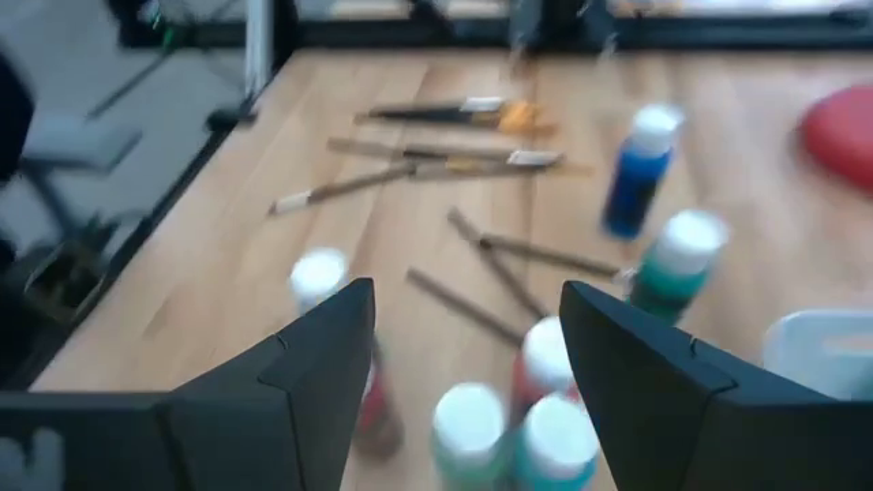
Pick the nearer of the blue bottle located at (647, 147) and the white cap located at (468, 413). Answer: the white cap
